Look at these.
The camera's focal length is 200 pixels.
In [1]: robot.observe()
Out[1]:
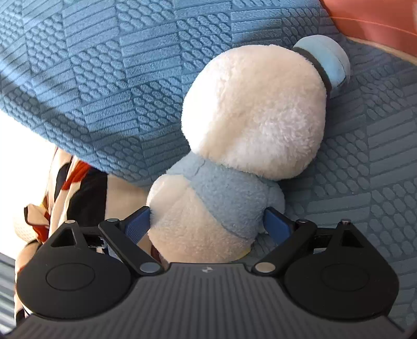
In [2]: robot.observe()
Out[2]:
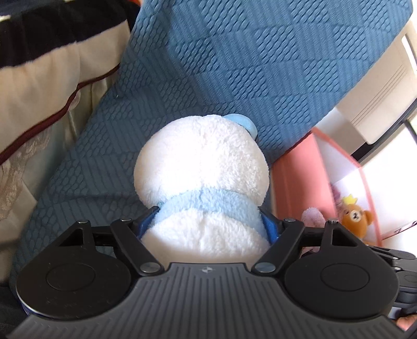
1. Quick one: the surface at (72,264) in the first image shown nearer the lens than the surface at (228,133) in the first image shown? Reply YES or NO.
YES
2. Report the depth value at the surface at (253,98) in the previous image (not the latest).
108 millimeters
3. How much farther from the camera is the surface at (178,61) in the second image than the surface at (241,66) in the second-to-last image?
150 millimeters
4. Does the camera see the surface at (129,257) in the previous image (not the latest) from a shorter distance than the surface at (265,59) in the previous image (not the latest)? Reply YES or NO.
YES
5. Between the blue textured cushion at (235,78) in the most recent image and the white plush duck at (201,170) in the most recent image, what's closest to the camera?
the white plush duck
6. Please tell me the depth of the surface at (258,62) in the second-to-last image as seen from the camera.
100 millimeters
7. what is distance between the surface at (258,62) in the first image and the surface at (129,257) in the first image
119 millimeters
